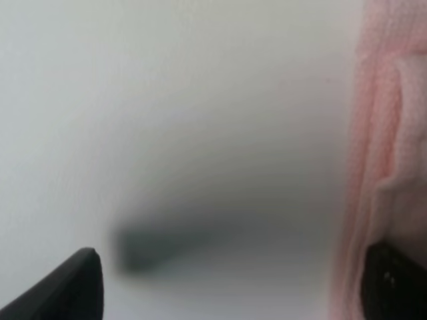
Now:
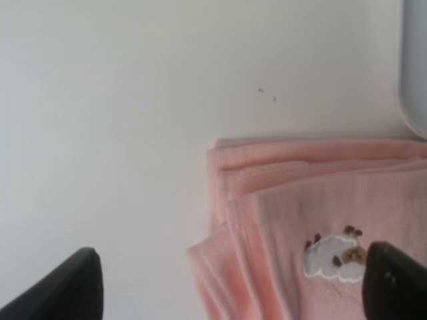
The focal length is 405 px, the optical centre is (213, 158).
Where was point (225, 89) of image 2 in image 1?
out of view
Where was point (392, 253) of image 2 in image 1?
on the gripper
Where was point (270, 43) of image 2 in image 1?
out of view
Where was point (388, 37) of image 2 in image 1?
out of view
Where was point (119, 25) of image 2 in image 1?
out of view
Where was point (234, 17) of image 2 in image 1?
out of view
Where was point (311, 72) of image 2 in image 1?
out of view
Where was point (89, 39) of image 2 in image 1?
out of view
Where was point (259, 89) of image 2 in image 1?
out of view
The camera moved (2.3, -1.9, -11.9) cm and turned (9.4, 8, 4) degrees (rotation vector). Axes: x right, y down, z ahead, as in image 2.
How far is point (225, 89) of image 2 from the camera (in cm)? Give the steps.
In image 1: out of view, so can't triangulate
Depth ≈ 21.0 cm
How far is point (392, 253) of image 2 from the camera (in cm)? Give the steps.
In image 1: it moves with the camera, so can't triangulate
Depth ≈ 9.5 cm
